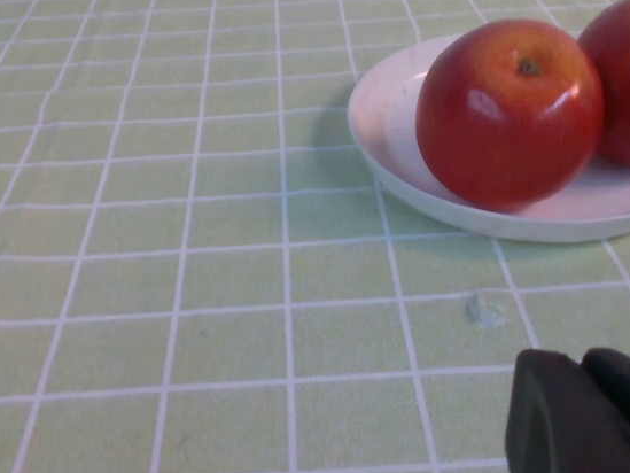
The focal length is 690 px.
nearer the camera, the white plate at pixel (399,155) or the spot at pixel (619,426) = The spot at pixel (619,426)
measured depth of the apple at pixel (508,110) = 28.2 cm
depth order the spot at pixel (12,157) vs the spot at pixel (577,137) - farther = The spot at pixel (12,157)
